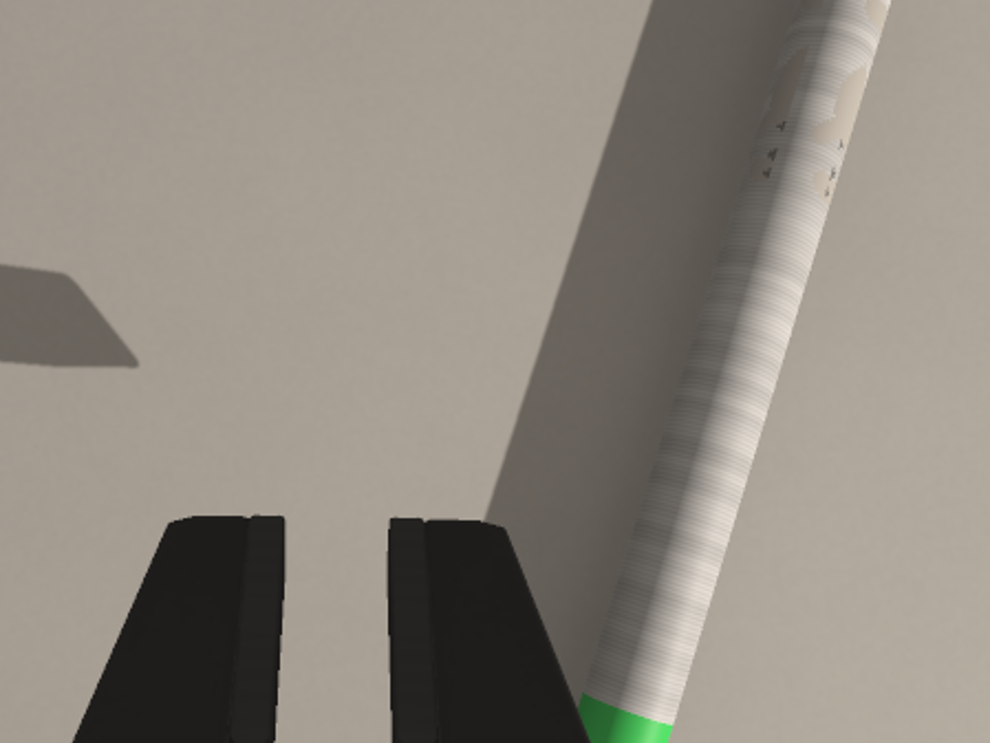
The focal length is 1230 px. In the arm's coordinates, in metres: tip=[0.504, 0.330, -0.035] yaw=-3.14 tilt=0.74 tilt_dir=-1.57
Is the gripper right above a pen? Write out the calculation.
Pen: pixel (748, 320)
Spot straight below the gripper: (337, 534)
Gap right in the image: about 0.033 m
Gap up in the image: about 0.017 m
Image right, in the arm's axes = (cos(yaw), sin(yaw)) = (cos(-3.14), sin(-3.14)) = (-1.000, -0.002)
Image up, in the arm's axes = (-sin(yaw), cos(yaw)) = (0.002, -1.000)
Move = gap right * image right + gap up * image up = 0.033 * (-1.000, -0.002) + 0.017 * (0.002, -1.000) = (-0.033, -0.017) m
New position = tip + move = (0.504, 0.330) + (-0.033, -0.017) = (0.471, 0.313) m
Length of the move = sqrt((-0.033)^2 + (-0.017)^2) = 0.037 m
Lined up (within 0.02 m)? 0.037 >= 0.02, so no
